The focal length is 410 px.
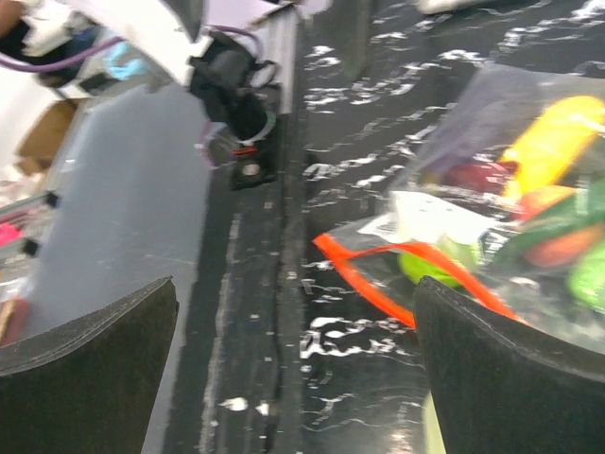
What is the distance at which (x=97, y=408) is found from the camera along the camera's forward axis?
0.294ft

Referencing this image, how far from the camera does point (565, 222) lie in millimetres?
276

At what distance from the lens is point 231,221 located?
54.2 centimetres

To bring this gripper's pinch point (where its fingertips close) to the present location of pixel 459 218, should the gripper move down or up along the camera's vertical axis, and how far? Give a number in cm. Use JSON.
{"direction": "up", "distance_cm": 2.7}

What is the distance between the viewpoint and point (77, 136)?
3.008 ft

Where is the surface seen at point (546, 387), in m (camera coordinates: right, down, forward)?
(0.041, 0.027, 0.069)

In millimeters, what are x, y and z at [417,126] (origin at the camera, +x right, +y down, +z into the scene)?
(135, -118, 484)

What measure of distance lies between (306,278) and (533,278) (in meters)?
0.214

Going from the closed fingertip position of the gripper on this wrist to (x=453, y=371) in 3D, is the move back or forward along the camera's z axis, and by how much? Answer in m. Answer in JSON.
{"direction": "back", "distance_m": 0.039}

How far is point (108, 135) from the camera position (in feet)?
2.779

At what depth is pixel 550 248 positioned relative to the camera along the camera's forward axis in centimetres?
28.9

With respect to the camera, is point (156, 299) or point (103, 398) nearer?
point (103, 398)

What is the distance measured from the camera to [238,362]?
42.8cm

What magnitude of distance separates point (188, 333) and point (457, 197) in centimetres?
33.1

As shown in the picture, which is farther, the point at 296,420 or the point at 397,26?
the point at 397,26

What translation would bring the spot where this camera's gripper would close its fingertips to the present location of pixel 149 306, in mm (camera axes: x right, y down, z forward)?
(-42, 3, -28)

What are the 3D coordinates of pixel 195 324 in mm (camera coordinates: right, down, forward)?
(-125, 115, 477)

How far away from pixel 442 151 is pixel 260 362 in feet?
0.883

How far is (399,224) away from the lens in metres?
0.333

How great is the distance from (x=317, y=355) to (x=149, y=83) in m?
0.742

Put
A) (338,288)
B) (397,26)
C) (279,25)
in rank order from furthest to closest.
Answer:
(279,25), (397,26), (338,288)

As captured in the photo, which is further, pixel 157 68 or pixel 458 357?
pixel 157 68

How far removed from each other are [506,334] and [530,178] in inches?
11.26

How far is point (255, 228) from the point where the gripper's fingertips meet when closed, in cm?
37.3

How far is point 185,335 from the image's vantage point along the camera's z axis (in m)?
0.475

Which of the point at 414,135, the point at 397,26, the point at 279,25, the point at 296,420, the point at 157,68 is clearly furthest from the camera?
the point at 157,68

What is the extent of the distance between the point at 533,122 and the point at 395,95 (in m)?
0.208
